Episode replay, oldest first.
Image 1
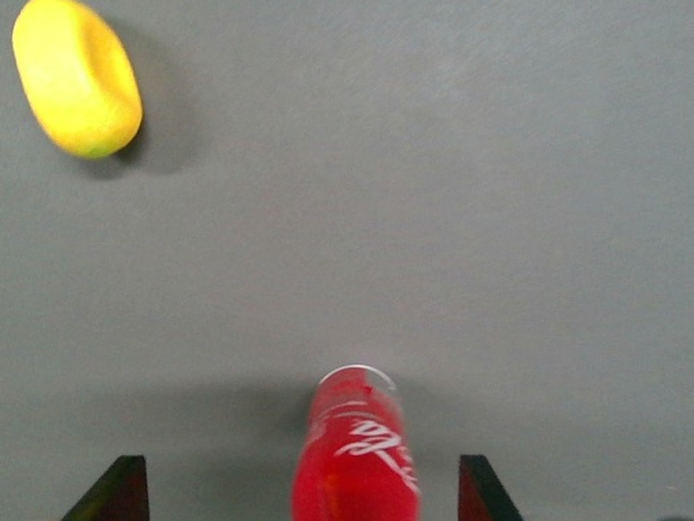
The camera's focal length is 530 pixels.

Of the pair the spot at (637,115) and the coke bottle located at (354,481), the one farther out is the spot at (637,115).
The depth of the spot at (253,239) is 30 cm.
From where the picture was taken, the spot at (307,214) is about 30 cm away.
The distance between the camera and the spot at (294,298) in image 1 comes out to 30 cm.
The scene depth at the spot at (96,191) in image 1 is 29 cm.
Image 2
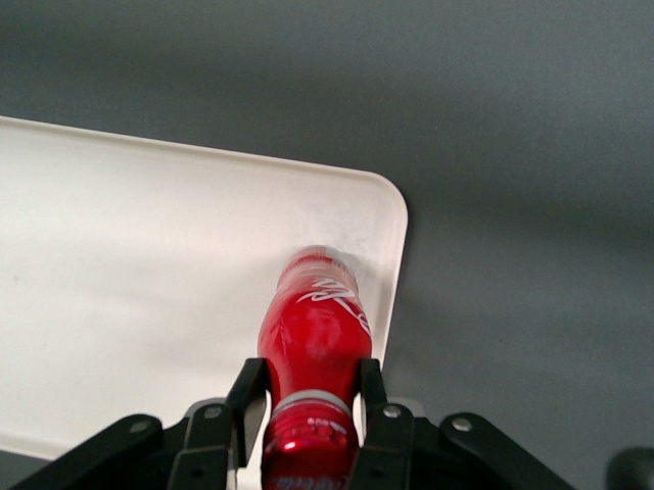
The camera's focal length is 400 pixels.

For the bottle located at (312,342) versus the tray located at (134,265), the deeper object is the tray.
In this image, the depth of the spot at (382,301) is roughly 30 cm.
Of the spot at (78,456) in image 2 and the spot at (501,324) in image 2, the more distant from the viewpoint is the spot at (501,324) in image 2.
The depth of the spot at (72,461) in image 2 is 9 cm.
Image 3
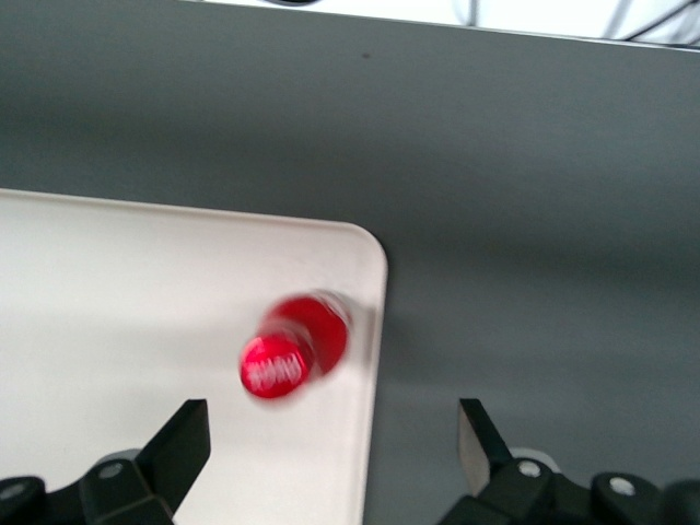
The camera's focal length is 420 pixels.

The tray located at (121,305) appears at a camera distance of 34 cm.
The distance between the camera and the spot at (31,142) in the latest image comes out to 35 cm.
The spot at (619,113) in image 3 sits 36 cm from the camera.
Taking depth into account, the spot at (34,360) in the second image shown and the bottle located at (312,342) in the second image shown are 31 cm apart.
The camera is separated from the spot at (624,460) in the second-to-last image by 30 cm.
